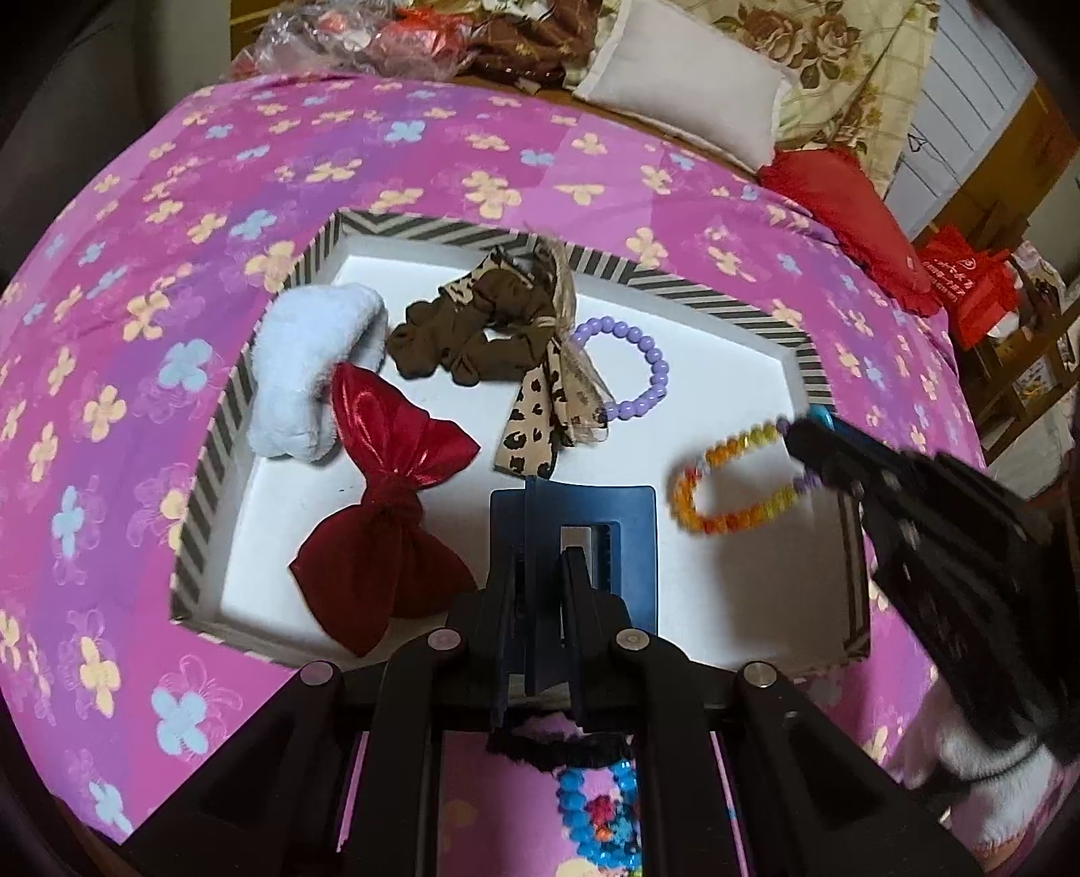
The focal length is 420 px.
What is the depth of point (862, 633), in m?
0.166
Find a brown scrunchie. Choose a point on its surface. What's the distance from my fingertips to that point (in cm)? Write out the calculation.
Where the fingertips would meet: at (539, 561), depth: about 13.1 cm
Brown scrunchie: at (444, 330), depth: about 19.0 cm
Forward = object depth - fingertip depth = 19.0 - 13.1 = 5.9 cm
Right of the fingertips: about -4.6 cm
Down from the fingertips: about -9.4 cm
Distance = sqrt(forward^2 + right^2 + down^2) = sqrt(5.9^2 + (-4.6)^2 + (-9.4)^2) = 12.0 cm
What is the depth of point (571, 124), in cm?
39.6
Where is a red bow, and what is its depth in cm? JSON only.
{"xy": [369, 564], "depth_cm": 13.5}
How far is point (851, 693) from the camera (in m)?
0.184
